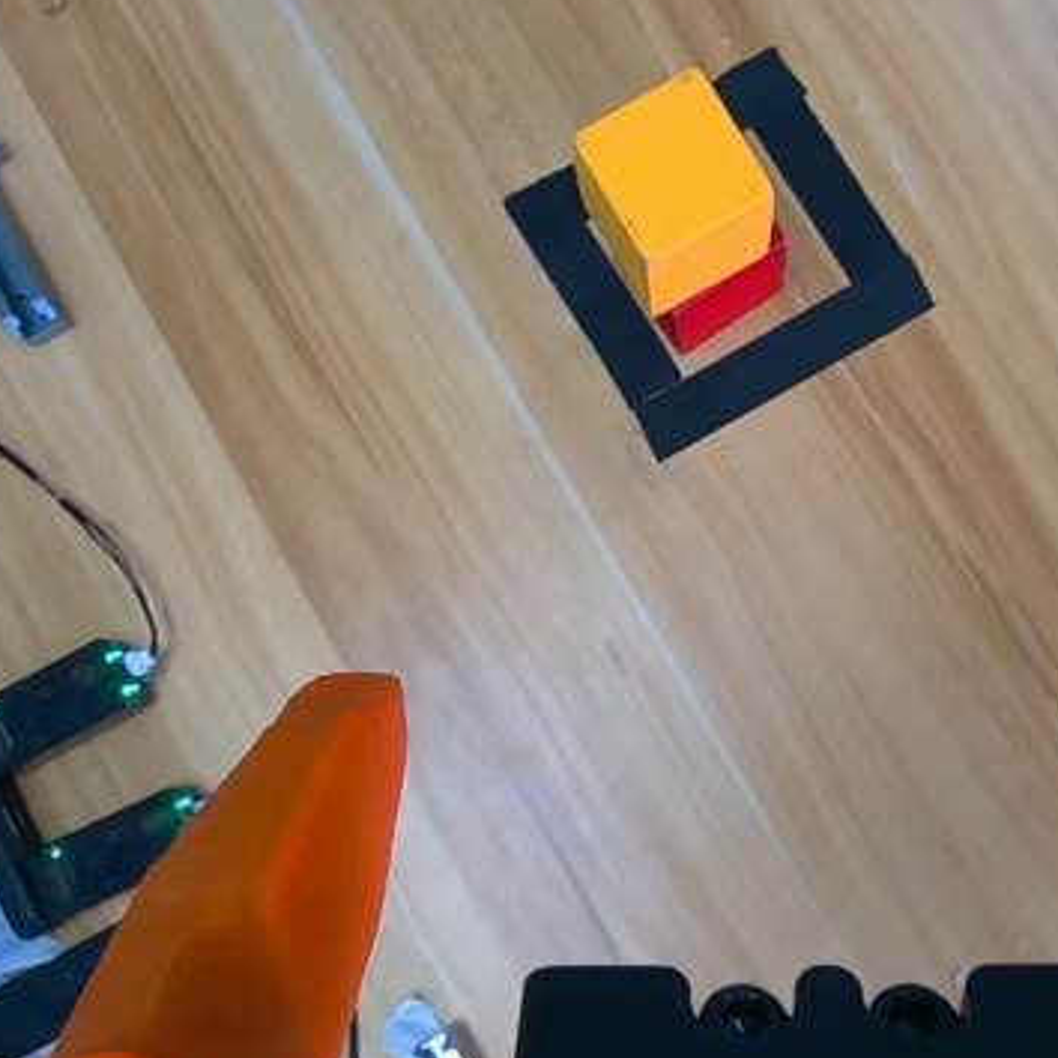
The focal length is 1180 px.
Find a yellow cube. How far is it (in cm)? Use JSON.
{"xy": [673, 180], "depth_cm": 30.0}
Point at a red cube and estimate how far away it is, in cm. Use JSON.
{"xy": [727, 297], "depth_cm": 35.1}
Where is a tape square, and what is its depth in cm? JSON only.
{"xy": [772, 381], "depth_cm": 37.6}
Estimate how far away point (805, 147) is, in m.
0.381
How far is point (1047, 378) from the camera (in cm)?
37.4
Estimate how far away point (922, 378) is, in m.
0.375
